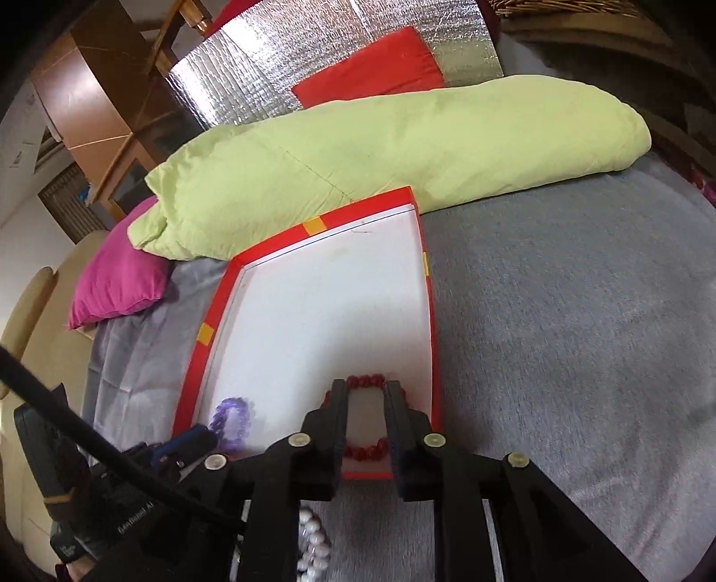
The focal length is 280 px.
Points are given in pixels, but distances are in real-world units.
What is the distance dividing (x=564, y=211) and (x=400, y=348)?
21.4 centimetres

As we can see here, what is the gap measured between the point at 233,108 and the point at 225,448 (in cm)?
98.7

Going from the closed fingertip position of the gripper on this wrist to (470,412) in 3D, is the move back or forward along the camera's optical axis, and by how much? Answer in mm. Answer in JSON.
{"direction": "forward", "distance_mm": 21}

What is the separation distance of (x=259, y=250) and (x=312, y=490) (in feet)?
1.117

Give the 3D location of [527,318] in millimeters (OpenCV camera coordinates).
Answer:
(115, 2, 168)

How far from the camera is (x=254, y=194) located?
1.007 feet

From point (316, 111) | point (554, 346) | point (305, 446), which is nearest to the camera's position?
point (305, 446)

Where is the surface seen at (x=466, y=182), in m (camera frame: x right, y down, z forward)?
(0.107, -0.139, 0.247)

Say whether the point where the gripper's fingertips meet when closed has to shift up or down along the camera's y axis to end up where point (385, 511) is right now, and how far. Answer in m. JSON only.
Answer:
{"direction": "down", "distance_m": 0.081}

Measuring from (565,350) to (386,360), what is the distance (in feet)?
0.413

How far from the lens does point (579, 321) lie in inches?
5.82

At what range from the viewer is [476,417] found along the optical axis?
0.147 metres

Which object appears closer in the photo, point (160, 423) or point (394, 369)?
point (394, 369)

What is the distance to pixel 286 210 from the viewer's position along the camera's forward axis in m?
0.318

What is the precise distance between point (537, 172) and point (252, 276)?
1.234ft

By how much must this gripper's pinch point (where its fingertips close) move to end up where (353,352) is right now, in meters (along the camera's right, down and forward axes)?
(-0.008, -0.008, 0.081)

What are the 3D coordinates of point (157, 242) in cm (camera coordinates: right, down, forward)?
(-38.6, -13.8, 39.8)

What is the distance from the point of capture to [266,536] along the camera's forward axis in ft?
0.142

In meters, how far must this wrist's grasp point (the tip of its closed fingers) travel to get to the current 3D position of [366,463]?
0.061

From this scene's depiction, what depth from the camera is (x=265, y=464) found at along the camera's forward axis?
2.67 inches

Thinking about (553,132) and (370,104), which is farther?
(370,104)

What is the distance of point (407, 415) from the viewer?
9.6cm

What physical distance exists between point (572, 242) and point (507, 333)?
0.114 metres

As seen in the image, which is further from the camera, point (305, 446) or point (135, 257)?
point (135, 257)

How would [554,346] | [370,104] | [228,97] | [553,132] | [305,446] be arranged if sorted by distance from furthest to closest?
1. [228,97]
2. [370,104]
3. [553,132]
4. [554,346]
5. [305,446]

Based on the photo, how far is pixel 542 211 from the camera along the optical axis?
0.217 metres

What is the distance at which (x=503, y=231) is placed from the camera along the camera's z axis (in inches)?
8.78
